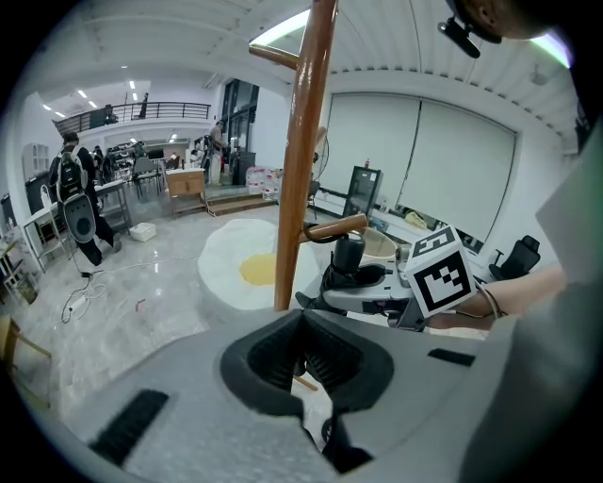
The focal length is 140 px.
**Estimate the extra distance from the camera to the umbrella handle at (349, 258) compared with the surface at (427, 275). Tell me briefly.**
That's about 7.6 cm.

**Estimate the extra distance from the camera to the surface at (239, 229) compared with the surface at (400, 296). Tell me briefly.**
That's about 102.8 cm.

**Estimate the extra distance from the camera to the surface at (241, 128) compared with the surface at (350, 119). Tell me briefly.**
That's about 202.0 cm.

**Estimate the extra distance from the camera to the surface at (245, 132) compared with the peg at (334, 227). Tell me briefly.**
That's about 399.6 cm.

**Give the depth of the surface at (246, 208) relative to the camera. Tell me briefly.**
256.2 cm from the camera.

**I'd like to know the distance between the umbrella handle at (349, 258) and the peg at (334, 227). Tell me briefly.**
Roughly 5.3 cm in a straight line.

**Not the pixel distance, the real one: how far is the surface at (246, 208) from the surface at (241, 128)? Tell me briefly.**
Straight line: 405.8 cm.

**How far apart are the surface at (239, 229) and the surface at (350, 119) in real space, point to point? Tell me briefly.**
It's about 293.2 cm.

